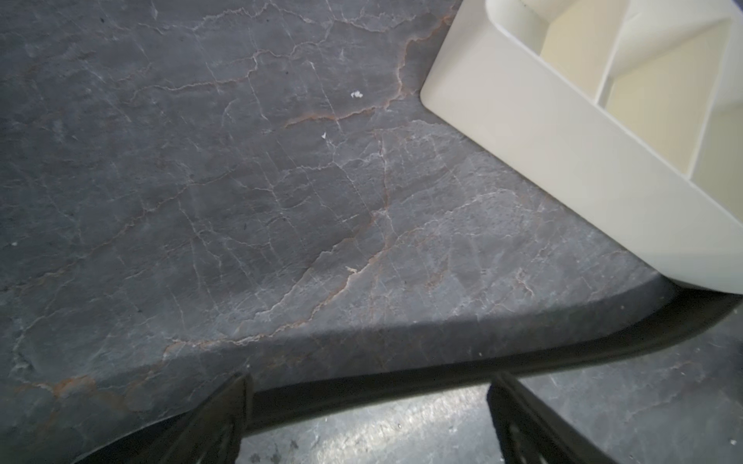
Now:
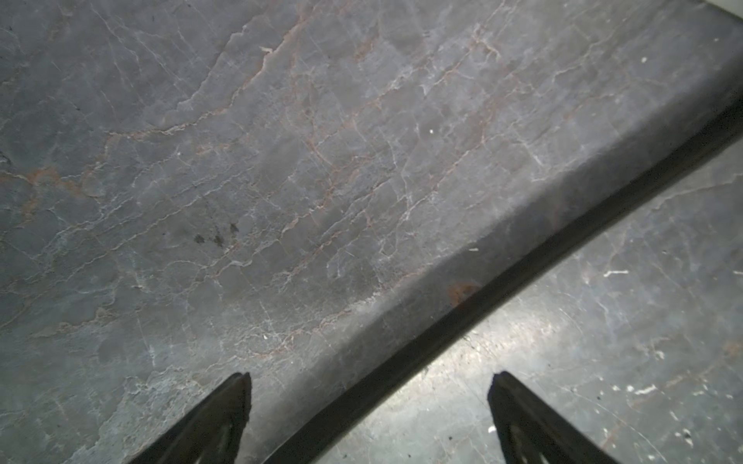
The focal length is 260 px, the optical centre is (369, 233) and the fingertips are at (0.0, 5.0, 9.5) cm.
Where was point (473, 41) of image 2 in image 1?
[516, 282]
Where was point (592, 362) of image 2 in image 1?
out of view
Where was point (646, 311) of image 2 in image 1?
out of view
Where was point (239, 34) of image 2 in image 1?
[328, 253]
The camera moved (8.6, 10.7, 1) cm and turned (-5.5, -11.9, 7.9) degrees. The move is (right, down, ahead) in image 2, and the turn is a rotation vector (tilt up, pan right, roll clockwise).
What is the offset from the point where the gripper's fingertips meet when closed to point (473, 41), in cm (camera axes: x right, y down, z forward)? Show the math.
Same point in image 1: (516, 282)
Lens distortion: small, but non-square pixels can throw off triangulation
Depth ~ 15.6 cm
Right of the camera ~ 6.3 cm
Down from the camera ~ -10.8 cm
From the fingertips = (right, down, depth) - fingertips = (6.3, -10.8, 15.6) - (0.0, 5.0, 9.5) = (6.3, -15.8, 6.1) cm
Between the fingers? no
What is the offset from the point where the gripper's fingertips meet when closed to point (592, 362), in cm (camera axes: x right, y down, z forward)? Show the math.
Same point in image 1: out of view, so can't triangulate
Depth ~ 16.3 cm
Right of the camera ~ 14.1 cm
Down from the camera ~ 7.6 cm
From the fingertips = (right, down, depth) - fingertips = (14.1, 7.6, 16.3) - (0.0, 5.0, 9.5) = (14.1, 2.6, 6.8) cm
Between the fingers? no
